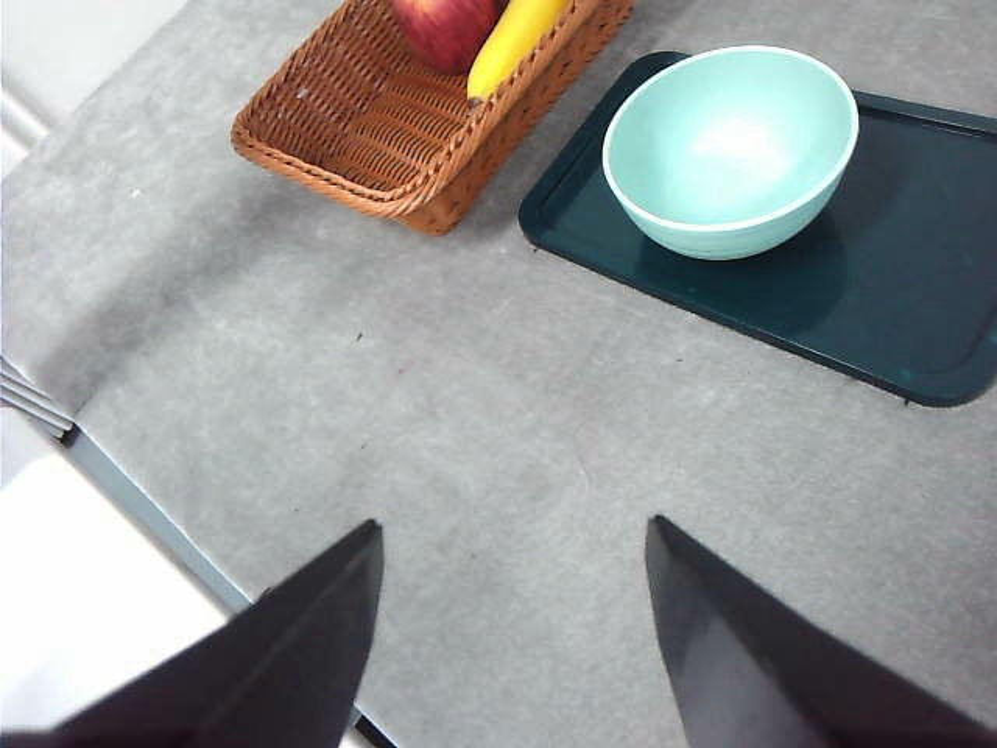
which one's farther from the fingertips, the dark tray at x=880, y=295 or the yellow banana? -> yellow banana
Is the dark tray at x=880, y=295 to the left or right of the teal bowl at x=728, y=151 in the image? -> right
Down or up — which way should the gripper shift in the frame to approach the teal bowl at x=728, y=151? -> up
